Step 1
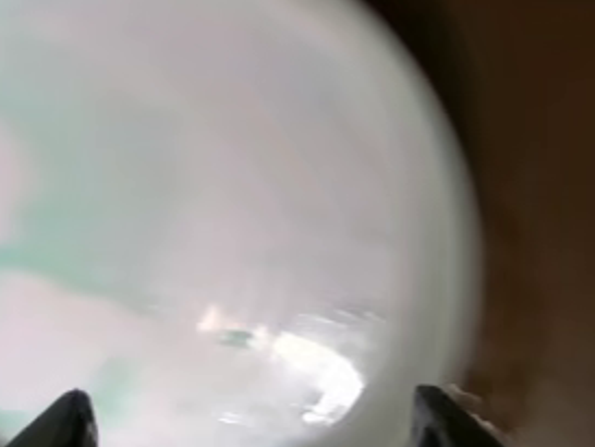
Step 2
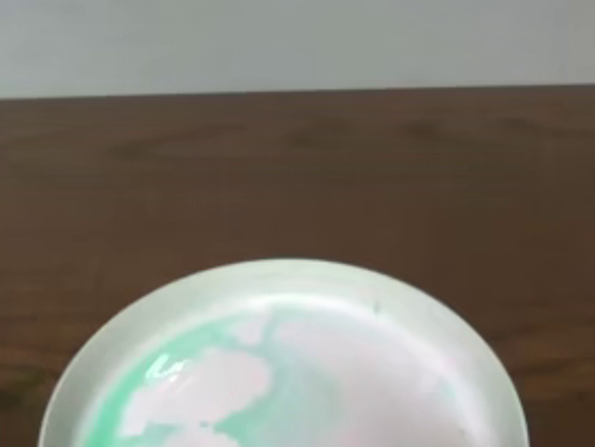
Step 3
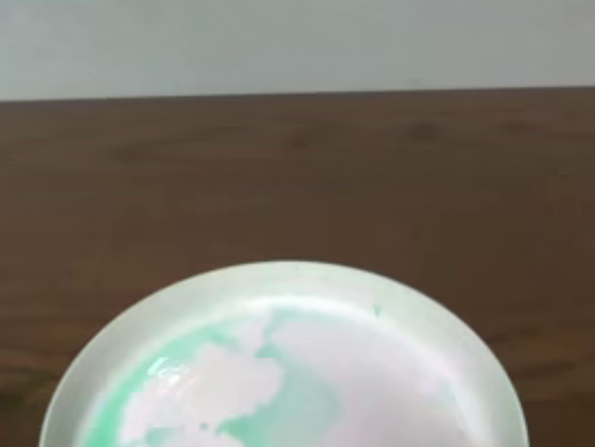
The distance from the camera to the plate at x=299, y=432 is 11.7 inches.
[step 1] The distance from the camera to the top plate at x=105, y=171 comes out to 7.5 inches.
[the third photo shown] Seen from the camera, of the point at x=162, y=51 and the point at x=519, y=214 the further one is the point at x=162, y=51.
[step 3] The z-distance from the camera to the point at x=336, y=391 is 12.4 inches.
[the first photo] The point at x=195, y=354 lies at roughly 8.1 inches from the camera.
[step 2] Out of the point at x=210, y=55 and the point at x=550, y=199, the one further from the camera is the point at x=210, y=55.
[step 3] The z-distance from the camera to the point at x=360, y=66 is 23.8 inches.
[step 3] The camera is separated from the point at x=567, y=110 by 22.7 inches.
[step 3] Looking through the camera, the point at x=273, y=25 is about 23.0 inches away.
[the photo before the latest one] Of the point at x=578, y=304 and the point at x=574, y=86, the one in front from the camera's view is the point at x=578, y=304.
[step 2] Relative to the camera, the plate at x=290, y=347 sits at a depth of 13.1 inches.
